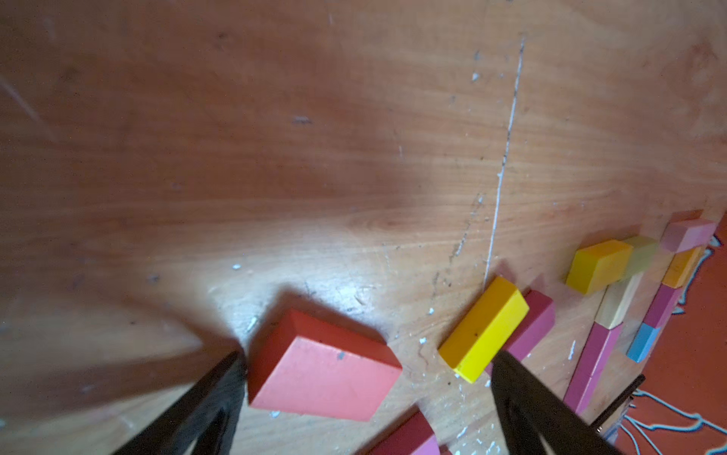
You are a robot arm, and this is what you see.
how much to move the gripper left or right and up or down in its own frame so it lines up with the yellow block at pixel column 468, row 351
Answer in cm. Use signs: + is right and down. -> [+5.6, +3.6]
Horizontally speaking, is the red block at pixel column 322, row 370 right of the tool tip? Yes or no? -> No.
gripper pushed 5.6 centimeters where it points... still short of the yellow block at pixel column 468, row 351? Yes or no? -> No.
